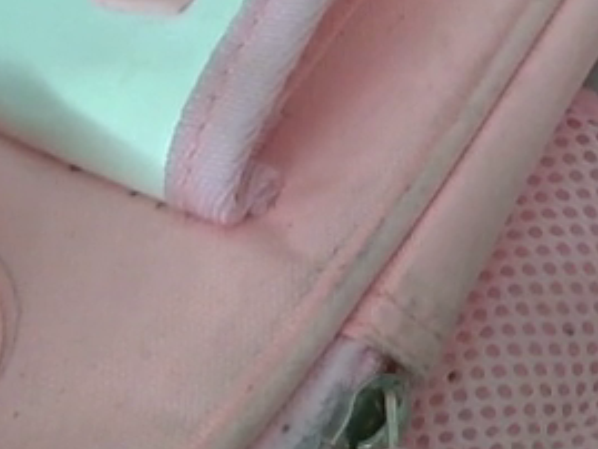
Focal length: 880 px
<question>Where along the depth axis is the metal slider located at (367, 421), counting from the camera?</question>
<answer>Approximately 4.4 in</answer>
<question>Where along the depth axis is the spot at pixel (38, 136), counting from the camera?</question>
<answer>Approximately 5.6 in</answer>
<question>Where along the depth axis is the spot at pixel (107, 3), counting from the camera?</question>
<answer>Approximately 5.5 in</answer>
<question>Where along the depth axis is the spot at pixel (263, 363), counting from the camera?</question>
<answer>Approximately 4.3 in</answer>
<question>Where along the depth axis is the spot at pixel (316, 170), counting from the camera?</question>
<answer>Approximately 4.8 in</answer>
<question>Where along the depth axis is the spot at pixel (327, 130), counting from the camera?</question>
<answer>Approximately 4.9 in</answer>
